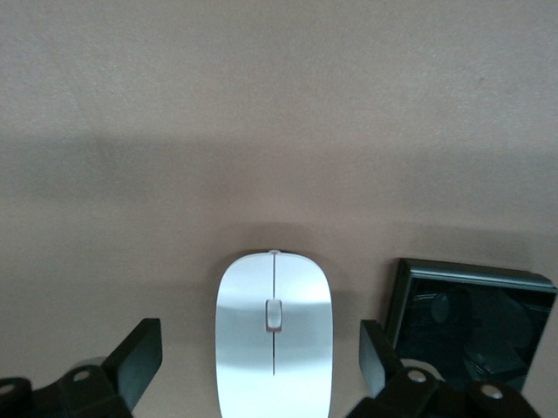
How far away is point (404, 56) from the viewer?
0.475 ft

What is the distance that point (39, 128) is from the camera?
15.6cm

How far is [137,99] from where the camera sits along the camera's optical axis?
0.498ft

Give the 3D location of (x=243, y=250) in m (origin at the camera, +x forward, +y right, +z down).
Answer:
(0.169, -0.019, 0.019)

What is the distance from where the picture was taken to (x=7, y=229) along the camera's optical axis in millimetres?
168

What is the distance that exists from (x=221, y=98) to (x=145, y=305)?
11.3cm

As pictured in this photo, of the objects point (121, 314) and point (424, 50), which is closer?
point (424, 50)

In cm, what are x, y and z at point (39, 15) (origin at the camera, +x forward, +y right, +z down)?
(14.4, -10.4, -8.5)

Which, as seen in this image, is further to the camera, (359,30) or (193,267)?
(193,267)

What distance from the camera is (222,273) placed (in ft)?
0.56

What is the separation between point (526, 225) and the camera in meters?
0.16

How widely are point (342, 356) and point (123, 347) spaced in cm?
11.2

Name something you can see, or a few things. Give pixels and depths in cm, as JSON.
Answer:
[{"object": "black phone", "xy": [471, 321], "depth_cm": 16.0}, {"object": "brown table", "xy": [279, 131], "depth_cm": 15.4}, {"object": "glossy white mouse", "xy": [275, 334], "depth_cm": 15.6}]

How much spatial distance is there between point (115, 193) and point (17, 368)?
4.77 inches

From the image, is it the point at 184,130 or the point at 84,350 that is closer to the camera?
the point at 184,130

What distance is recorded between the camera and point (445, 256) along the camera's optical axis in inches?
6.55

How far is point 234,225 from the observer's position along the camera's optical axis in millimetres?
165

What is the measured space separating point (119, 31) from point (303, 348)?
0.16m
